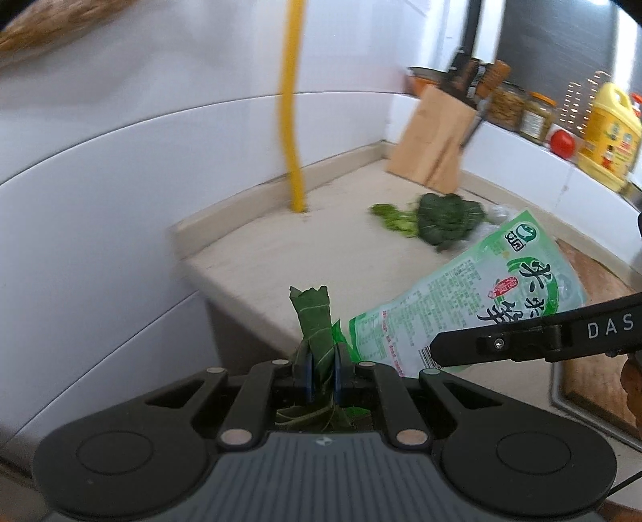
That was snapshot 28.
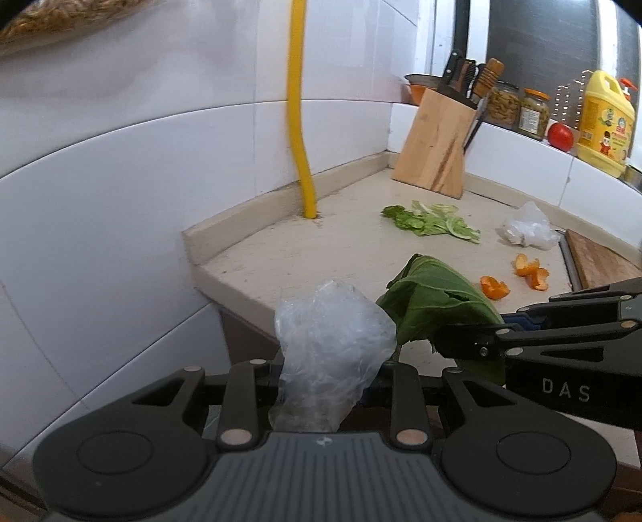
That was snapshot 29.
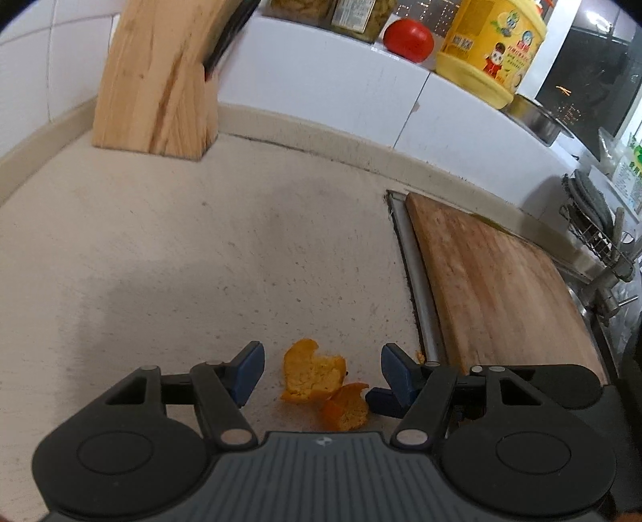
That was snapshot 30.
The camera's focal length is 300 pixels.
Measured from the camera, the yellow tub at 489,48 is 25.2 cm away.
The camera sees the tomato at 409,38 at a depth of 28.4 cm.
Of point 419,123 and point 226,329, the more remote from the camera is point 419,123.
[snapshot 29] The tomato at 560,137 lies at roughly 44.7 cm from the camera.
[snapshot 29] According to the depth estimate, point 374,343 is 11.9 cm from the camera.
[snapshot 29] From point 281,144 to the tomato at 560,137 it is 60.0 cm.
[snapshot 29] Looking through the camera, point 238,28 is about 23.4 cm away.
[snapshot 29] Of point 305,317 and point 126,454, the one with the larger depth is point 305,317.
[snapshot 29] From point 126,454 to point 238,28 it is 36.9 cm.
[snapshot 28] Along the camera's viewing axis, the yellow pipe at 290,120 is 36.3 cm out.
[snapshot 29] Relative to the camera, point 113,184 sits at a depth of 21.1 cm.
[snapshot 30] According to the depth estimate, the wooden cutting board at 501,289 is 27.4 cm from the camera.
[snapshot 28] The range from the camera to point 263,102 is 32.9 cm.
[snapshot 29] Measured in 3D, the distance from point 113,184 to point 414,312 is 26.4 cm.
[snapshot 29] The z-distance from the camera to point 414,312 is 16.0 cm.
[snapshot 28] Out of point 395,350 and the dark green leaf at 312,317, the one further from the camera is point 395,350.
